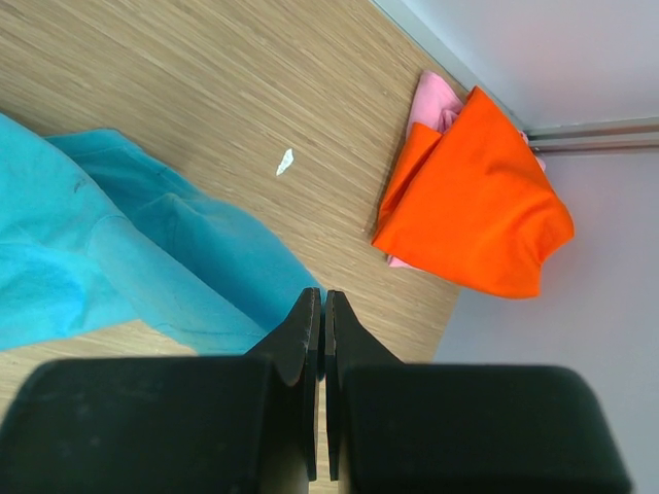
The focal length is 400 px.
How much further from the lens than the spot at pixel (109,406) is the spot at pixel (619,222)? -> 43.2 cm
How much further from the lens than the spot at pixel (237,239) is the spot at pixel (361,99)? -> 18.0 cm
How much further from the lens than the spot at pixel (277,289) is the spot at pixel (524,82)? -> 27.9 cm
In this photo, does the spot at pixel (417,155) lie less than 98 cm from the point the shot was taken from? Reply YES or NO. -> YES
Let me check the distance from the spot at pixel (277,289) to the spot at pixel (237,239). -> 4.7 cm
